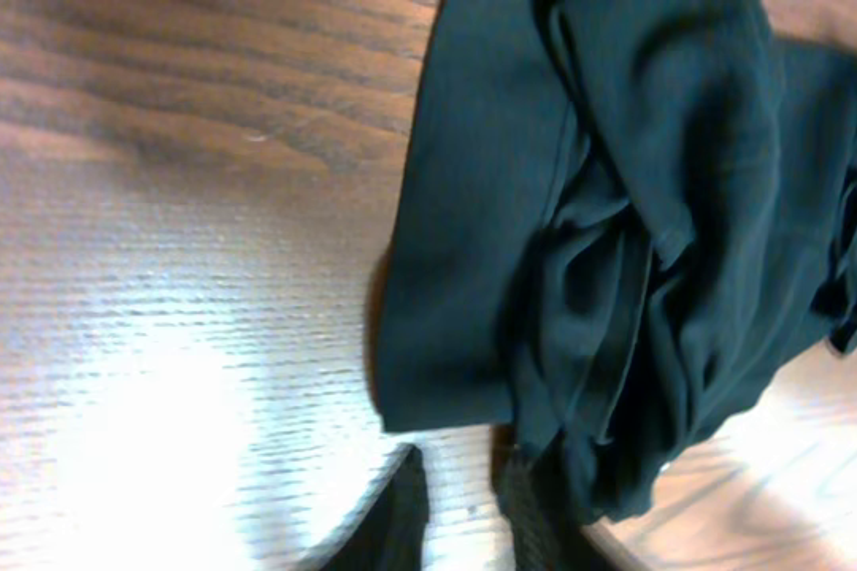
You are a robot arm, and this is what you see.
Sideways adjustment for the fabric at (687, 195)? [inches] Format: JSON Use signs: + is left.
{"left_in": -4}

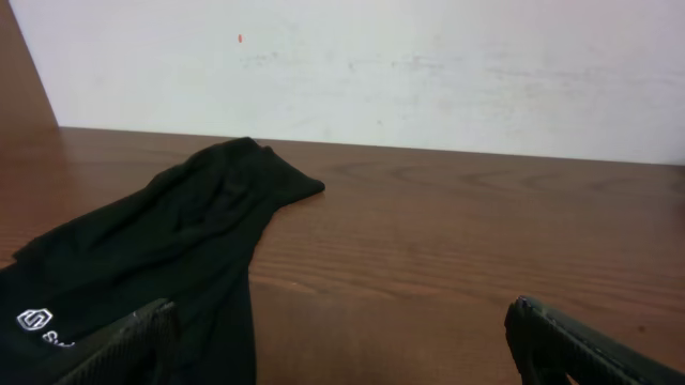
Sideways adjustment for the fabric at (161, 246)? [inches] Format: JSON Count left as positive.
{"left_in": 7}

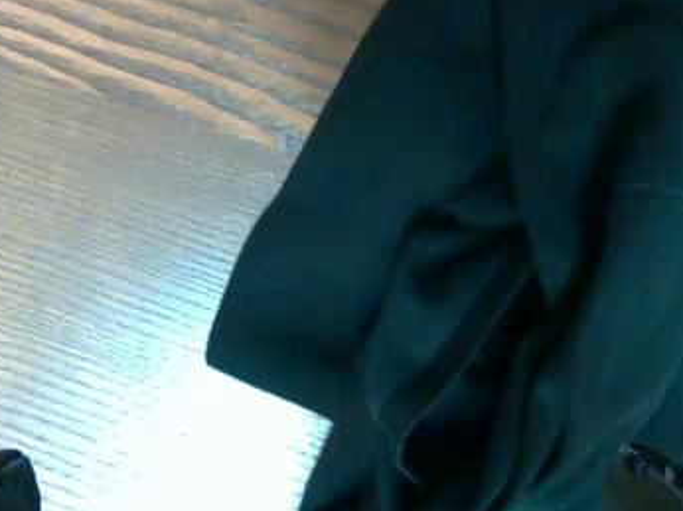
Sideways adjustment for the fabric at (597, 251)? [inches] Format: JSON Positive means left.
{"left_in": -4}

